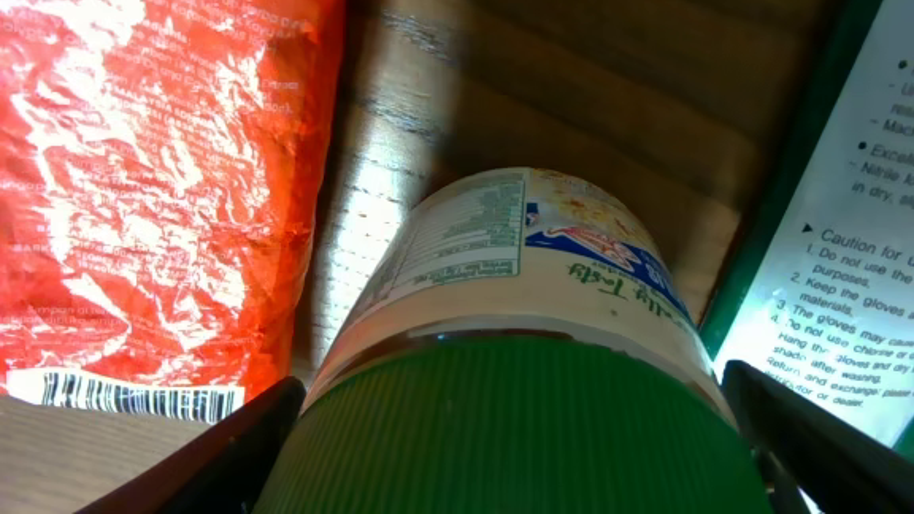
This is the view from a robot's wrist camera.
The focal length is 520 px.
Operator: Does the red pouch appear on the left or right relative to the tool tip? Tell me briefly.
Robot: Left!
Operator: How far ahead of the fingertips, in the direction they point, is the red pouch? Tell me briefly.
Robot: About 8 mm along the axis.
